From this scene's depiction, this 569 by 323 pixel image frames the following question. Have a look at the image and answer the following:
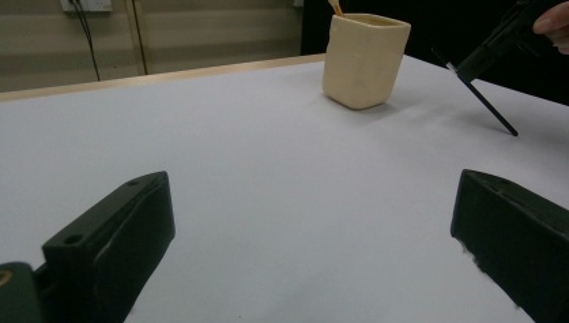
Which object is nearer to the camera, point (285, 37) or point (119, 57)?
point (119, 57)

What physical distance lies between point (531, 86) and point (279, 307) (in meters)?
0.948

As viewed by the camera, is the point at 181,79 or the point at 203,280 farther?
the point at 181,79

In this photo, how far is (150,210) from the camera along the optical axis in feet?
0.240

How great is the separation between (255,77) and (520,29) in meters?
0.352

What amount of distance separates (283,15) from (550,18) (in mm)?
1629

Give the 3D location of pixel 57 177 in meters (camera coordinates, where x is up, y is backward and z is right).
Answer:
(-0.014, -0.246, -0.191)

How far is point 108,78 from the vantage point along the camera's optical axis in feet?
4.403

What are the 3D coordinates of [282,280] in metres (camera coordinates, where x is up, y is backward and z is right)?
(-0.075, -0.187, -0.001)

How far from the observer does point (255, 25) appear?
65.52 inches

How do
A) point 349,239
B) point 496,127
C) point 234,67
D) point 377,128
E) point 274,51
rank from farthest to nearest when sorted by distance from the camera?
1. point 274,51
2. point 234,67
3. point 496,127
4. point 377,128
5. point 349,239

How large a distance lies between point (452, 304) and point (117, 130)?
0.337 m

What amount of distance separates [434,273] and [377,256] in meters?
0.039

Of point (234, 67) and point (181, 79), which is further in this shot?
point (234, 67)

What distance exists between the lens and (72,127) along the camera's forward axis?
313 mm

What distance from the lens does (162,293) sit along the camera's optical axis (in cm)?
17.2

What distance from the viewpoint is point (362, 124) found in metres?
0.378

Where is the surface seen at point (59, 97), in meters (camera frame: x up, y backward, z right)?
(0.080, -0.366, -0.282)

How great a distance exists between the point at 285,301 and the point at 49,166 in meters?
0.236

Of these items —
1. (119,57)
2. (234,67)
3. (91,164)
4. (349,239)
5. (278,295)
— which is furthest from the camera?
(119,57)

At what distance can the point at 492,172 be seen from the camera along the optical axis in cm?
31.2

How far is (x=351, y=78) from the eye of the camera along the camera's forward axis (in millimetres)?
385

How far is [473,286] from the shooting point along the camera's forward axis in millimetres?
194
